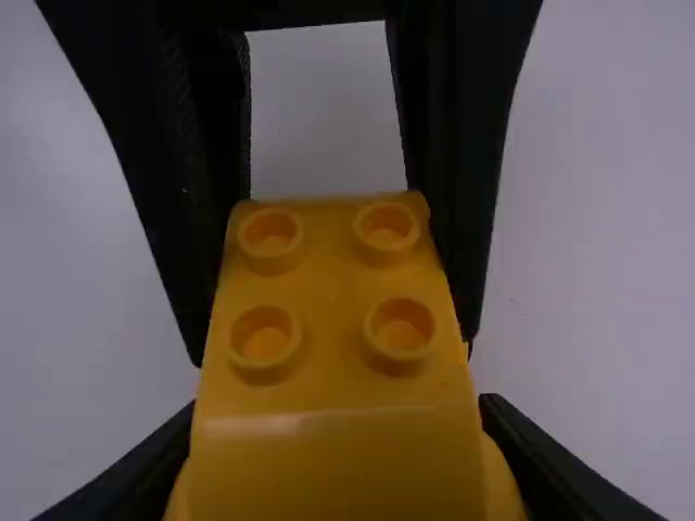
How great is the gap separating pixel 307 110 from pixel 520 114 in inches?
3.84

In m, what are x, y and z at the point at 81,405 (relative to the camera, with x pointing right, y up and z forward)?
(-0.069, -0.036, 0.108)

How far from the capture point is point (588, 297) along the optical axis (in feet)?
0.420

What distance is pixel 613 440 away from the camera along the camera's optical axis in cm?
10.1

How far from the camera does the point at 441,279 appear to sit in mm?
64

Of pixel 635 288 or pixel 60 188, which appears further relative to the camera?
pixel 60 188

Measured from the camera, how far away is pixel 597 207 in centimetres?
15.3

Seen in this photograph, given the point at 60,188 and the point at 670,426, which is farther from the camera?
the point at 60,188

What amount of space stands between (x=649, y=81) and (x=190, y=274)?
249 mm

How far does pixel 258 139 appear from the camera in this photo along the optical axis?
18.3 centimetres

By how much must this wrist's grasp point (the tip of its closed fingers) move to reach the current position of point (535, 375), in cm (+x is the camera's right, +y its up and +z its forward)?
(4.9, 0.6, 1.7)

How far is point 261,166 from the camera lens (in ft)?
0.559

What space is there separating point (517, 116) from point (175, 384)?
0.580 feet

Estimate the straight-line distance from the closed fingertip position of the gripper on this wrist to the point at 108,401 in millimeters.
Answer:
64

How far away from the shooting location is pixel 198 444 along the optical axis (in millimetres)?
52

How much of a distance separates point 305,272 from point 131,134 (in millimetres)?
31

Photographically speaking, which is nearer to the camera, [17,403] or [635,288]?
[17,403]

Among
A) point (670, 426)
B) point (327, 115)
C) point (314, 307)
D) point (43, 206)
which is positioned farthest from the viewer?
point (327, 115)

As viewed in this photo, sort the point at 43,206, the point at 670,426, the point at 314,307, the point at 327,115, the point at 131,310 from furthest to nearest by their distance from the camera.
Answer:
the point at 327,115 > the point at 43,206 > the point at 131,310 > the point at 670,426 > the point at 314,307

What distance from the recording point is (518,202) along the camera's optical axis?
156 mm

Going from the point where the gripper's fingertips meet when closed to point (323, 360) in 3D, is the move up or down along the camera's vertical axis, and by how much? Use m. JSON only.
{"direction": "up", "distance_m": 0.022}

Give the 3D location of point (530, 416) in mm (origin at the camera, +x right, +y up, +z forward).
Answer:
(45, -38, 105)

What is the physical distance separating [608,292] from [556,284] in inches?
0.61

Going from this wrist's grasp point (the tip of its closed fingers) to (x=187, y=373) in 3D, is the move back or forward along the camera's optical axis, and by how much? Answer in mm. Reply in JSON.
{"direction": "forward", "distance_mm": 19}

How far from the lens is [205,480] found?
50mm

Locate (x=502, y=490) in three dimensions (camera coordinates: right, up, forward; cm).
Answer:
(2.4, -3.5, 6.6)

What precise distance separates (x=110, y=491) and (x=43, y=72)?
0.823 feet
